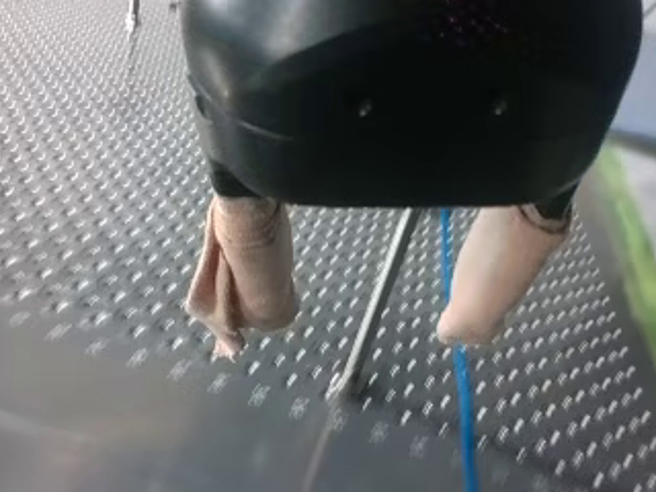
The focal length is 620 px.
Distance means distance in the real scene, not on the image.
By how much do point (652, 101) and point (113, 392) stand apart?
0.921 m

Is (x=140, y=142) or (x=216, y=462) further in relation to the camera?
(x=140, y=142)

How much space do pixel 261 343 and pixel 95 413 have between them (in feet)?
0.298

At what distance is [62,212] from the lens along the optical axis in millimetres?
383

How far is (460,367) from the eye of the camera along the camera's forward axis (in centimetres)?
34.8

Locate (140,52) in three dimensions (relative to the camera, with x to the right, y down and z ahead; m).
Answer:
(-0.196, -0.203, 0.665)

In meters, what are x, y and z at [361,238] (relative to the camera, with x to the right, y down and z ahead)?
(0.024, -0.005, 0.446)

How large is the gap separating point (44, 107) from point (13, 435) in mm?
324

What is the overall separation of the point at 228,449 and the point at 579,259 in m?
0.353

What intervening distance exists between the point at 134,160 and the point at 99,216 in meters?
0.084

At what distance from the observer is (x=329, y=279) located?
15.36 inches

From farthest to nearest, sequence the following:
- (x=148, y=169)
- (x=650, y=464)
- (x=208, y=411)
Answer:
(x=148, y=169), (x=650, y=464), (x=208, y=411)

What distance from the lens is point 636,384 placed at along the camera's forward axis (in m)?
0.377

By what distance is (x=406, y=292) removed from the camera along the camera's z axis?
402mm

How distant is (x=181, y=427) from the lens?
0.879 feet

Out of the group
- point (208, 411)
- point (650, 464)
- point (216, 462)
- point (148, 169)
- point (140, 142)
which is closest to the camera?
point (216, 462)

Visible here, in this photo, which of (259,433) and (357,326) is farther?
(357,326)

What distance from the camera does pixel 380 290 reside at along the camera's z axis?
28.2cm

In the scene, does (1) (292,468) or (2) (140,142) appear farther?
(2) (140,142)

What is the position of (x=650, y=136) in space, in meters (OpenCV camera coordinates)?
(0.438, -0.149, 0.845)

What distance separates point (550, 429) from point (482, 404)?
0.121ft

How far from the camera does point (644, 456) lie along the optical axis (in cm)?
32.5

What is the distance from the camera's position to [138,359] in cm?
29.5
